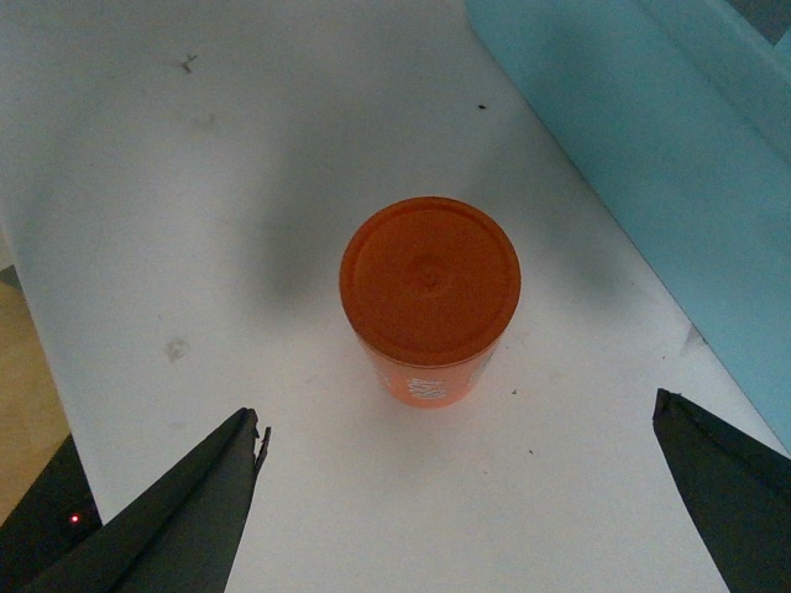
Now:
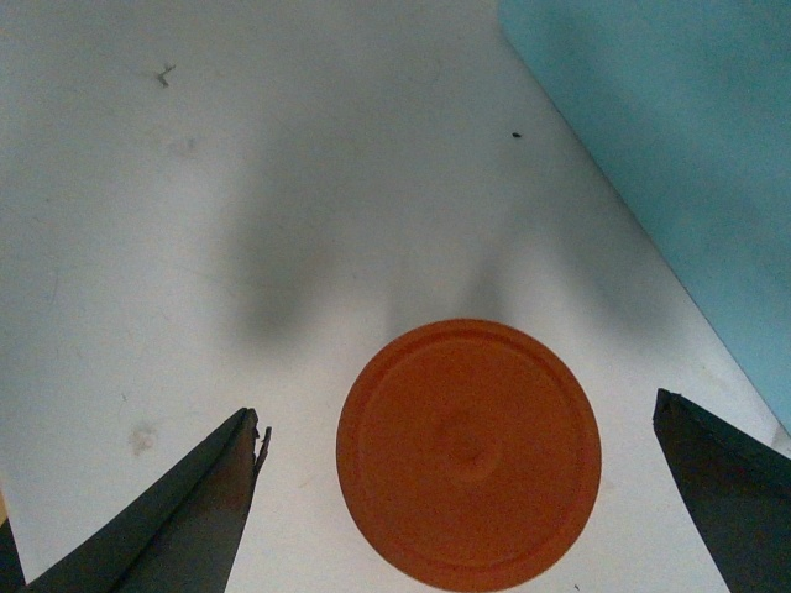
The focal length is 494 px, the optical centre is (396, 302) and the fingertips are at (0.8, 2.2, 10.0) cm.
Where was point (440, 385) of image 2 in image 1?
[409, 239]
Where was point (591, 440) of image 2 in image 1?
[514, 272]
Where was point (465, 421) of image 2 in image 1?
[427, 262]
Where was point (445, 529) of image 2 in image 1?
[412, 327]
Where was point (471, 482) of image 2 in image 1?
[431, 298]
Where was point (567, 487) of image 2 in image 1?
[497, 301]
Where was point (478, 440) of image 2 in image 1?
[436, 273]
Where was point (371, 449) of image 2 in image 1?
[362, 280]
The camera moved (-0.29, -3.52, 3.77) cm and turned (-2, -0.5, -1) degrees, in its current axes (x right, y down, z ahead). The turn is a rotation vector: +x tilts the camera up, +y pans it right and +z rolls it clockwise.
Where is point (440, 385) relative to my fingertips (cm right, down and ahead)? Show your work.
Same point in image 1: (409, 239)
Lens distortion: small
Without the rotation = (409, 239) rotated by (2, 0.5, 1) degrees = (415, 222)
Disparity in y = 222 - 385 = -163 px
Pixels from centre = 222 - 302 = -80 px
Depth = (focal length * move down - pixels from centre * move ahead) / disparity = (494 * (-3.52) - (-80) * 3.77) / (-163) = (-1738.88 - (-301.6)) / (-163) = -1437.28 / (-163) = 8.8 cm
Right of the camera = (x - centre x) * depth / focal length = (440 - 396) * 8.8 / 494 = 0.8 cm
Down from the camera = (y - centre y) * depth / focal length = (385 - 302) * 8.8 / 494 = 1.5 cm
From the fingertips = (right, down, depth) - fingertips = (0.8, 1.5, 8.8) - (0.8, 2.2, 10.0) = (0.0, -0.7, -1.2) cm
Between the fingers? maybe
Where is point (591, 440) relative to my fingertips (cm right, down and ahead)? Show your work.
Same point in image 1: (514, 272)
Lens distortion: small
Without the rotation = (514, 272) rotated by (2, 0.5, 1) degrees = (520, 257)
Disparity in y = 257 - 440 = -183 px
Pixels from centre = 257 - 302 = -45 px
Depth = (focal length * move down - pixels from centre * move ahead) / disparity = (494 * (-3.52) - (-45) * 3.77) / (-183) = (-1738.88 - (-169.65)) / (-183) = -1569.23 / (-183) = 8.6 cm
Right of the camera = (x - centre x) * depth / focal length = (591 - 396) * 8.6 / 494 = 3.4 cm
Down from the camera = (y - centre y) * depth / focal length = (440 - 302) * 8.6 / 494 = 2.4 cm
From the fingertips = (right, down, depth) - fingertips = (3.4, 2.4, 8.6) - (0.8, 2.2, 10.0) = (2.6, 0.2, -1.4) cm
Between the fingers? maybe
